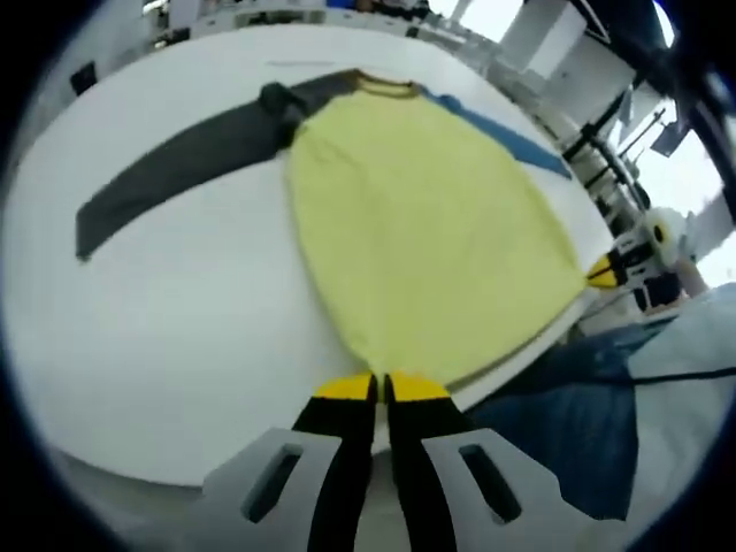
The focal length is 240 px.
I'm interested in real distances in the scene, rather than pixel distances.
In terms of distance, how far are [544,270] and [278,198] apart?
0.284 m

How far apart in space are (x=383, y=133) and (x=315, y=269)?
18.9 centimetres

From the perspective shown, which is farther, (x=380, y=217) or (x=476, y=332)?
(x=380, y=217)

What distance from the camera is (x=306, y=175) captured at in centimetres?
19.8

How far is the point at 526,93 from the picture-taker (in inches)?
85.41

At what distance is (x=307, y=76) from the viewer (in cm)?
30.3

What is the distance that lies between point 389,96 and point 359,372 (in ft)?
1.252

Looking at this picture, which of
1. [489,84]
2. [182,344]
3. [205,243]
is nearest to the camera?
[182,344]

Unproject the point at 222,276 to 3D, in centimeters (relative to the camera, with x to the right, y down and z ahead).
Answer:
(-10.8, 0.5, 14.6)

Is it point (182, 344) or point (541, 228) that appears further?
point (541, 228)

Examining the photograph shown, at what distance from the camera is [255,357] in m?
0.132

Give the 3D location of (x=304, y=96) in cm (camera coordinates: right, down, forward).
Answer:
(-9.5, -22.4, 24.8)

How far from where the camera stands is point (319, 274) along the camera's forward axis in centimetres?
16.3

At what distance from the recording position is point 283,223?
17.7 cm

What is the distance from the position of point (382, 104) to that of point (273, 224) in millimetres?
253

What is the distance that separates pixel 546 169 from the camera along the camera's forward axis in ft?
1.302

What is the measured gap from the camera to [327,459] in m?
0.050

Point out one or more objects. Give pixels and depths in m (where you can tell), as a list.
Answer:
- bench [173, 345]
- blue sleeve [518, 144]: 0.391 m
